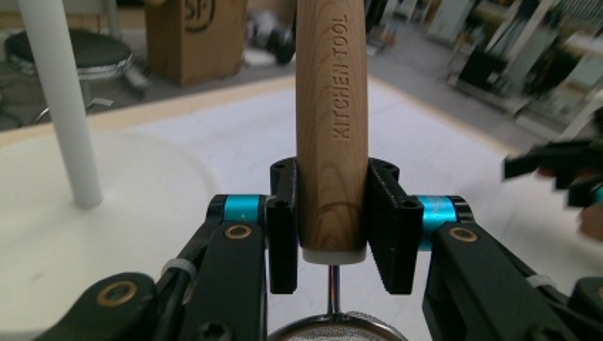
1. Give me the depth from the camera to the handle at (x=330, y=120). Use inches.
The camera is 3.2 inches from the handle at (x=330, y=120).
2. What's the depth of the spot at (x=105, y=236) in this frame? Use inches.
That's 9.0 inches.
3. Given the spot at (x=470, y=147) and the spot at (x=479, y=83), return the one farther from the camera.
My answer is the spot at (x=479, y=83).
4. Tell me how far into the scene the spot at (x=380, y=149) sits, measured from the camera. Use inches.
17.8 inches, roughly.
